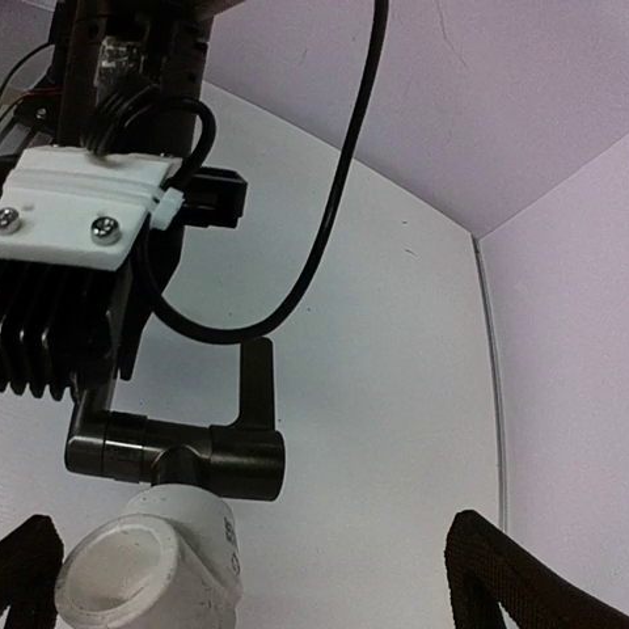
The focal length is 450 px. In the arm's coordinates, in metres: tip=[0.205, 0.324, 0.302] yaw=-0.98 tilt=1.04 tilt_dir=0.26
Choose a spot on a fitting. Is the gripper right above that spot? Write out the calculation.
Fitting: at (153, 570)
Where the gripper would land: (216, 540)
Offset right in the picture ≈ -0.021 m
Offset up in the picture ≈ -0.009 m
Picture right, in the arm's axes = (cos(yaw), sin(yaw)) = (cos(-0.98), sin(-0.98)) = (0.557, -0.830)
Picture up, in the arm's axes = (-sin(yaw), cos(yaw)) = (0.830, 0.557)
Move = offset right · picture right + offset up · picture up = -0.021 · (0.557, -0.830) + (-0.009) · (0.830, 0.557) = (-0.019, 0.012) m
Goal = tip + move = (0.205, 0.324) + (-0.019, 0.012) = (0.186, 0.336) m
Distance to move = √((-0.019)² + 0.012²) = 0.022 m
Lined up (within 0.02 m)? 0.022 ≥ 0.02, so no
